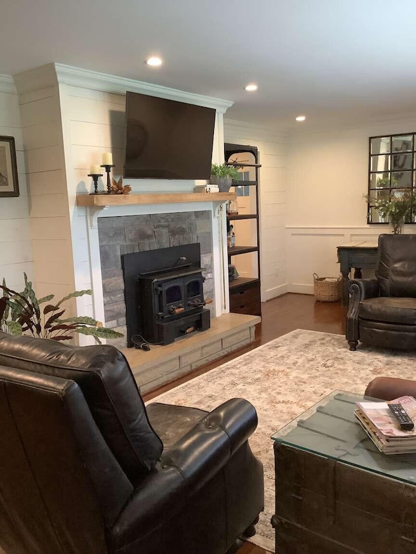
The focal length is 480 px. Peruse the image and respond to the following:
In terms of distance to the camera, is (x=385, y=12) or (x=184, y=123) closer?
(x=385, y=12)

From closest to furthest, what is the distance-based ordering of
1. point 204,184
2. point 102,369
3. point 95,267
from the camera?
point 102,369, point 95,267, point 204,184

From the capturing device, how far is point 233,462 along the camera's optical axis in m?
1.88

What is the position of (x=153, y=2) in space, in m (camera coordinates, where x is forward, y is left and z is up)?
(2.35, 0.27, 1.35)

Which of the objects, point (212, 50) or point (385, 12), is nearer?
point (385, 12)

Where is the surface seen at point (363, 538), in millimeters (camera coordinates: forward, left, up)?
(1671, -545, -915)

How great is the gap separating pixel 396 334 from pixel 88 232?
274 centimetres

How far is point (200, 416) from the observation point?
219 cm

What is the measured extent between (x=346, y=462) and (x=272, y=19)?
90.1 inches

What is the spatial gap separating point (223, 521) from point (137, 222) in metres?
2.73

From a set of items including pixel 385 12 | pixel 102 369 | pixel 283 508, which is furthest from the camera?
pixel 385 12

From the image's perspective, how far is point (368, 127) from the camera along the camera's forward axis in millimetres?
6352

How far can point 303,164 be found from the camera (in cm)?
694

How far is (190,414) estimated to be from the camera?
221cm

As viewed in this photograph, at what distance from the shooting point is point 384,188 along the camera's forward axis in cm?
632

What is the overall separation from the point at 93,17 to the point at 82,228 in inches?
60.1

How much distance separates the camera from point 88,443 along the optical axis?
50.1 inches

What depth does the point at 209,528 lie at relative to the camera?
68.0 inches

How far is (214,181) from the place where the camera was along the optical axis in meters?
4.71

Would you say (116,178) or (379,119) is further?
(379,119)

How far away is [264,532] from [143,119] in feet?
9.86

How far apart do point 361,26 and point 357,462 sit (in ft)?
8.02

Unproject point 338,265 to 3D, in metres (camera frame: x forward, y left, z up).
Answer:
(6.83, -1.86, 0.16)
